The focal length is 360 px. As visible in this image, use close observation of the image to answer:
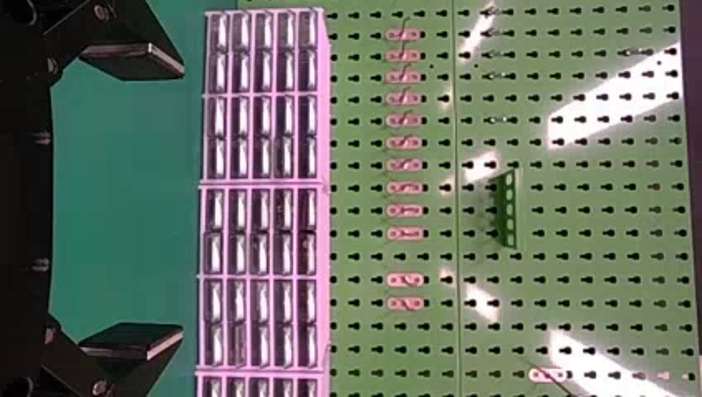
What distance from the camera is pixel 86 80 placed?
0.392 meters

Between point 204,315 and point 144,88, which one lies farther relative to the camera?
point 204,315

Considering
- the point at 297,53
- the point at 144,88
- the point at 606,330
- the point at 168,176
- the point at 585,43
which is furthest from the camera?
the point at 585,43

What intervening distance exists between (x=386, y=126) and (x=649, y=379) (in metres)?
0.760

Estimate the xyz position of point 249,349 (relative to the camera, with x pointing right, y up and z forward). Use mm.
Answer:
(-181, -259, 623)

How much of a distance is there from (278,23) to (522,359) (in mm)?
832

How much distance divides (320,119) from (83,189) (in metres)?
0.394

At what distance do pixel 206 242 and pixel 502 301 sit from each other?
23.93 inches

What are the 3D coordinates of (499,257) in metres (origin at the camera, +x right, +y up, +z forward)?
(0.313, -0.119, 0.764)

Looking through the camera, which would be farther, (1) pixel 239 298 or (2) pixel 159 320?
(1) pixel 239 298

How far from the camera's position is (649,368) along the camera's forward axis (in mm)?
730

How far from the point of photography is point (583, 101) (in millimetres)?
779

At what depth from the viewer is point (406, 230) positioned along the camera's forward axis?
777mm

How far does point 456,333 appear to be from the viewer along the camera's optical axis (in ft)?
2.484

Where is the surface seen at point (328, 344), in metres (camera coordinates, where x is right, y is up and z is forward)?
(-0.049, -0.294, 0.731)

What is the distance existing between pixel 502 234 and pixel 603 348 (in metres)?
0.316

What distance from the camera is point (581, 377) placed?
2.413ft

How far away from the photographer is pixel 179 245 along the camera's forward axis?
579 mm

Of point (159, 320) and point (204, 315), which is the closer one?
point (159, 320)

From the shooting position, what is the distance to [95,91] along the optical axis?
40.2 centimetres

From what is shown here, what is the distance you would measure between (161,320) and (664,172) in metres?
1.013

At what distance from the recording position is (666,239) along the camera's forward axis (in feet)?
2.460

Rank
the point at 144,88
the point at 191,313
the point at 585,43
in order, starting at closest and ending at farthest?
the point at 144,88 < the point at 191,313 < the point at 585,43
